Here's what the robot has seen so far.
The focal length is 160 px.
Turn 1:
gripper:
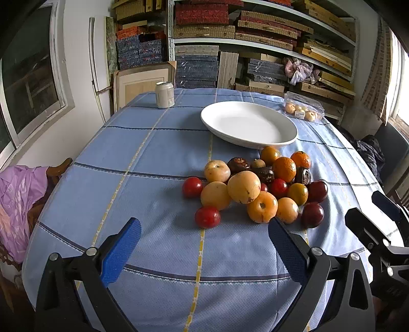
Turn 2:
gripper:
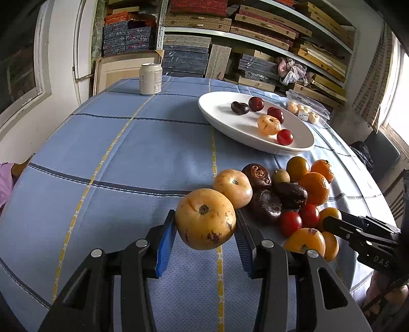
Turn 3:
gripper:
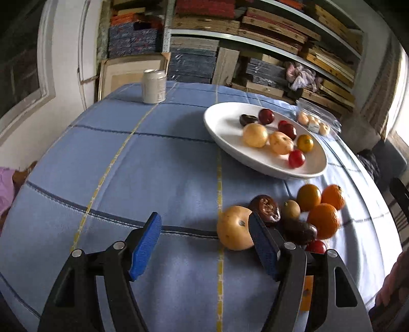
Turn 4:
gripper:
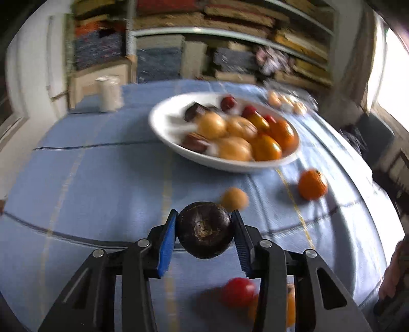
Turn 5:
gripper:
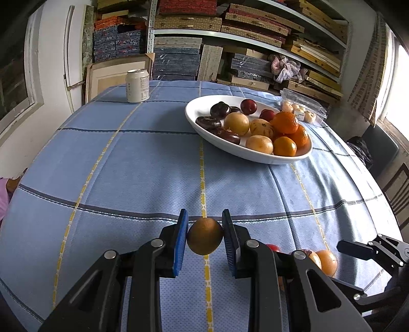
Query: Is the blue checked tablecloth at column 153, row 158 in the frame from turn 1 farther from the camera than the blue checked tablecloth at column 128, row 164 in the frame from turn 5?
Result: Yes.
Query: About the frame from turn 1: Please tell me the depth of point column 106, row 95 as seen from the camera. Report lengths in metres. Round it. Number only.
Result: 1.20
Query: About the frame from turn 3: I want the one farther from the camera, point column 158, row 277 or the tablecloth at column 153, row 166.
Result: tablecloth at column 153, row 166
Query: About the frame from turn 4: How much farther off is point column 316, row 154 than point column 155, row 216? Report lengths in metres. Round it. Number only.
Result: 0.12
